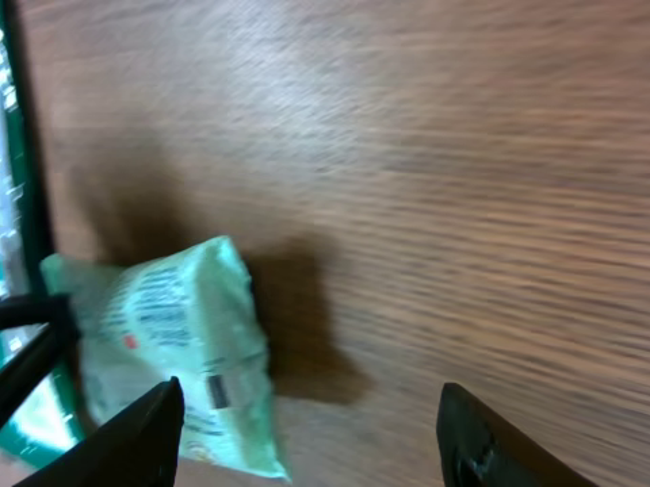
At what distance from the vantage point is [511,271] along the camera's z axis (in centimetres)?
11.3

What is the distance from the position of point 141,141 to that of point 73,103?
0.144ft

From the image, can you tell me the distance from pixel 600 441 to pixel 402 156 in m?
0.089

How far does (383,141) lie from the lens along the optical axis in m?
0.121

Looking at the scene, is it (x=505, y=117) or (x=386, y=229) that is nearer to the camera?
(x=505, y=117)

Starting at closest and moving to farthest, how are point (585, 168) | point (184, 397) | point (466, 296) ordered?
point (585, 168)
point (466, 296)
point (184, 397)

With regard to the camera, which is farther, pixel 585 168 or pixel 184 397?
pixel 184 397

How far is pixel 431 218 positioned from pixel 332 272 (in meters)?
0.037

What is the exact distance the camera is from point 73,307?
18.2cm

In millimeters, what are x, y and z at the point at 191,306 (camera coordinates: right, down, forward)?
(-41, 19, 133)

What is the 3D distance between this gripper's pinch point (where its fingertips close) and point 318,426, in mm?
72

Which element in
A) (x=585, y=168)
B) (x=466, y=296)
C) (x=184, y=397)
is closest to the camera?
(x=585, y=168)

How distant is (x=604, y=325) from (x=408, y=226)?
0.053 m

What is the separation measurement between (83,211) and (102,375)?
76mm

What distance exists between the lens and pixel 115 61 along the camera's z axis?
0.164m

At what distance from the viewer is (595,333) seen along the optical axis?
0.352 ft

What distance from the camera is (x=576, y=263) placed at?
0.347ft

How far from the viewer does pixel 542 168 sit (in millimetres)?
104

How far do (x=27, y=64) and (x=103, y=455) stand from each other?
20.0 centimetres

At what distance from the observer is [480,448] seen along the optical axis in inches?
2.85

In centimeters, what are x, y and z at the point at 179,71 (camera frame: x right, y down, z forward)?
(-5.1, -6.0, 15.0)

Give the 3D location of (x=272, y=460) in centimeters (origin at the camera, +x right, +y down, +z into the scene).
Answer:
(-1.8, 7.5, 15.0)

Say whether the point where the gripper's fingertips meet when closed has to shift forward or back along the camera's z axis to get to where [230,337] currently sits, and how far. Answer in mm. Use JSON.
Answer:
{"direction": "forward", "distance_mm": 44}

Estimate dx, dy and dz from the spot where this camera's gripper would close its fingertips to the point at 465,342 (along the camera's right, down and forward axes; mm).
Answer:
(43, -7, 29)

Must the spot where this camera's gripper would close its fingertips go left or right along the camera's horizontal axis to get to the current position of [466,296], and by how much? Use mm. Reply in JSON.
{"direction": "right", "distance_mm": 42}

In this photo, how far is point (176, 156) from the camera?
0.161 m
